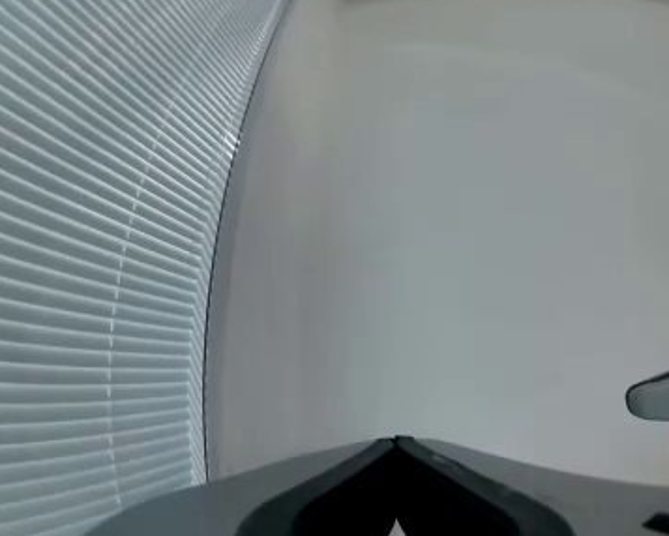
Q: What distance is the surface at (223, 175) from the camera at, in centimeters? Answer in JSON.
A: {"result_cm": 57.4}
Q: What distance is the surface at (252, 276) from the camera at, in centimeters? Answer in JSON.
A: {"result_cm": 59.6}
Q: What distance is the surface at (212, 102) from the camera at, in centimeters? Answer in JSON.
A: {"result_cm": 55.5}
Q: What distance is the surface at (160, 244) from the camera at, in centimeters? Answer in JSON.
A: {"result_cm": 44.5}
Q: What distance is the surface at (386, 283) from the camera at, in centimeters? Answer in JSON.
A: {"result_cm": 67.3}
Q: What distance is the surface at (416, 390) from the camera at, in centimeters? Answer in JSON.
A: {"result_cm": 57.2}
